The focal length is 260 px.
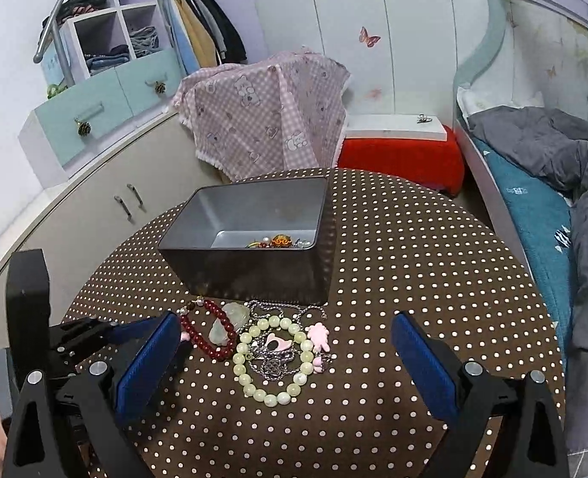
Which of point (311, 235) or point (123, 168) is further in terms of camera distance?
point (123, 168)

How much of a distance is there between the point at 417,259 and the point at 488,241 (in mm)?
89

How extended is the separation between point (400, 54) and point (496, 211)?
1.02m

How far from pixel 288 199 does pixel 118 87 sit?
0.96 metres

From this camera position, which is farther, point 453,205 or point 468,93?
point 468,93

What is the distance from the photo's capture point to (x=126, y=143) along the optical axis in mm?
738

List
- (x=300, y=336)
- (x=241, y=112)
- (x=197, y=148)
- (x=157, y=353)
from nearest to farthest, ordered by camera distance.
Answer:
(x=157, y=353) → (x=300, y=336) → (x=241, y=112) → (x=197, y=148)

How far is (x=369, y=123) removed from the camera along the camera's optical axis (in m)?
1.33

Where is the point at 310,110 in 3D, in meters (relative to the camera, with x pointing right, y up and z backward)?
(0.074, 0.536, -1.011)

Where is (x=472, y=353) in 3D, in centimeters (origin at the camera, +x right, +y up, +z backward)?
(13.5, -8.5, -15.2)

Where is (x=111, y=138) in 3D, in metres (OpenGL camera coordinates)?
(-0.673, 0.377, -0.754)

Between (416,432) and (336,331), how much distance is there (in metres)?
0.10

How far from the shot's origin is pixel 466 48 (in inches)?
36.90

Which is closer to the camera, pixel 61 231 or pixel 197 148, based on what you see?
pixel 61 231

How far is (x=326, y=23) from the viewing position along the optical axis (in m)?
1.12

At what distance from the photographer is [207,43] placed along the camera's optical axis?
0.99 m

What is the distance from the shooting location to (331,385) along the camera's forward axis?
16.4 cm

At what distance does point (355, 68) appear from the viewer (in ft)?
4.20

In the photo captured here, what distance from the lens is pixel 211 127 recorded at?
3.345 feet

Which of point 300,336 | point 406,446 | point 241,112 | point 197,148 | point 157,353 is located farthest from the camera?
point 197,148

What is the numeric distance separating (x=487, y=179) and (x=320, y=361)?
3.457ft

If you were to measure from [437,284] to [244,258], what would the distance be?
164 millimetres

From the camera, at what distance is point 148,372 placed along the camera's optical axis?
2.87 inches
